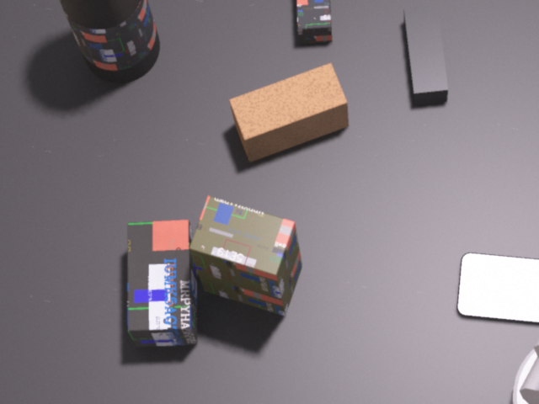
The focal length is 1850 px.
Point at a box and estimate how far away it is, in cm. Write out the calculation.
Position in the image: (161, 284)
Edge pixels: (161, 222), (163, 345)
Apparent size = sqrt((163 - 161)^2 + (345 - 222)^2) = 123 px
True size: about 13.3 cm
Depth = focal length * true size / apparent size = 1850 * 13.3 / 123 = 200.0 cm
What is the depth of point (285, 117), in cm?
197.6
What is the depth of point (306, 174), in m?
2.03
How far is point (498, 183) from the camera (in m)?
2.02
